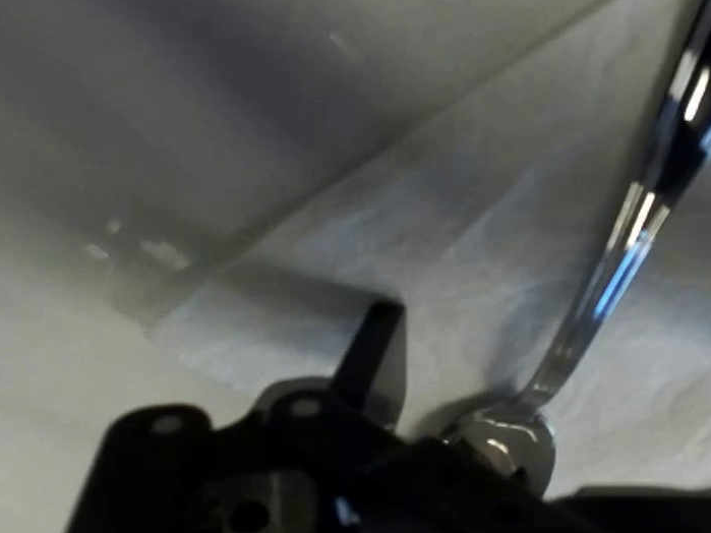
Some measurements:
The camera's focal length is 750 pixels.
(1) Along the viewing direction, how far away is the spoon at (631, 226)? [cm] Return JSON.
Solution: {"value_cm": 12.9}
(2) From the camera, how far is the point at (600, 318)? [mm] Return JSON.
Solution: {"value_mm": 147}
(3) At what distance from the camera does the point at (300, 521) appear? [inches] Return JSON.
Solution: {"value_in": 4.7}
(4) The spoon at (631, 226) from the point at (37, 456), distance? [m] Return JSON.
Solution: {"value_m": 0.160}
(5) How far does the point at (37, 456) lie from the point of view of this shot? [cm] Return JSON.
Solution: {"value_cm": 20.5}
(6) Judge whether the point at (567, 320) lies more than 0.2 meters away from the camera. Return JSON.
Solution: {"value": false}
